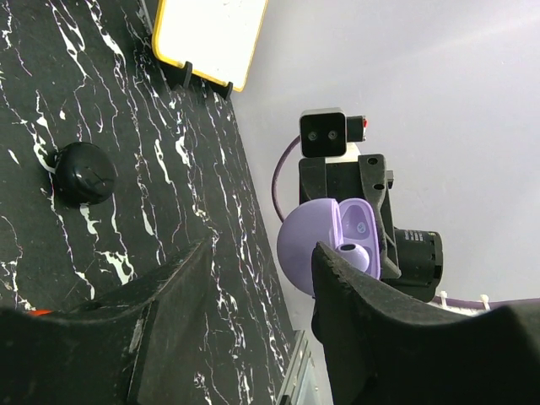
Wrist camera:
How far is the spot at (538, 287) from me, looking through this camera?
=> Approx. 0.576 meters.
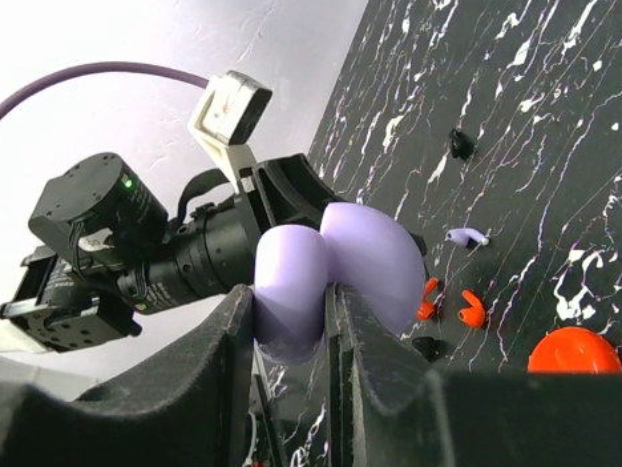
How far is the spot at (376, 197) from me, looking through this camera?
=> Approx. 0.536 meters.
